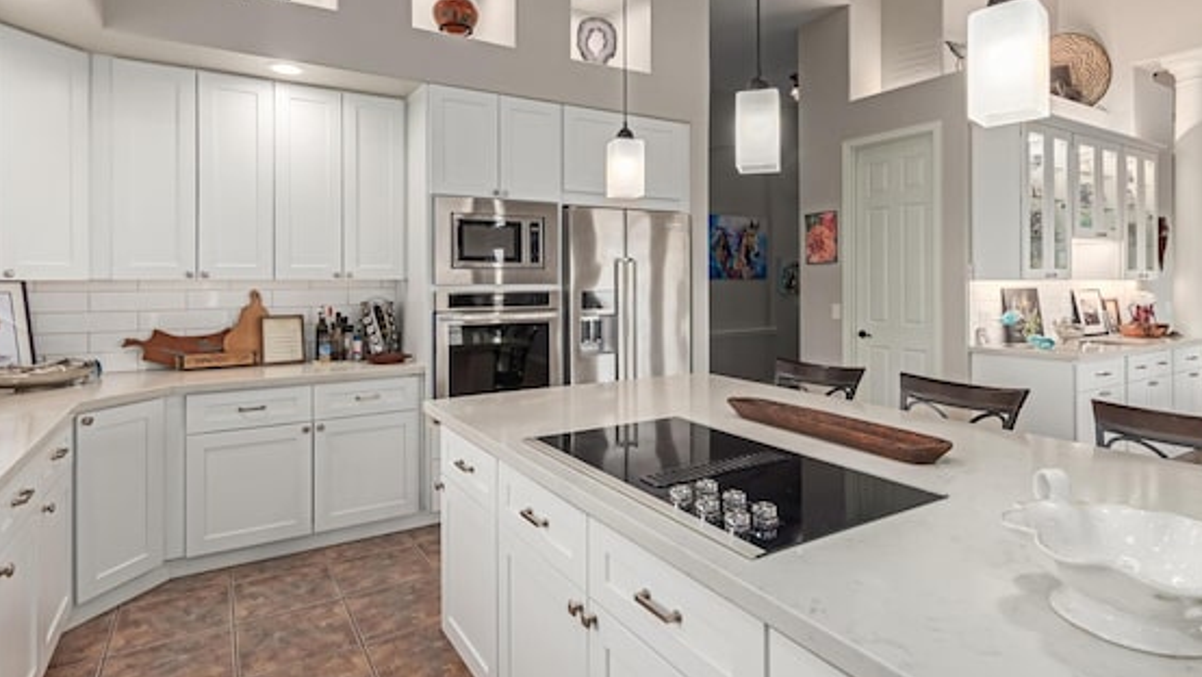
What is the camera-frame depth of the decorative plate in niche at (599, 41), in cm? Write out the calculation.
Edge pixels: (596, 16), (596, 64)
Actual size across the line of sight ≈ 32.6 cm
Size in the image = 64 - 16 = 48 px
Focal length ≈ 670 px
Depth = focal length * actual size / size in the image = 670 * 32.6 / 48 = 455.0 cm
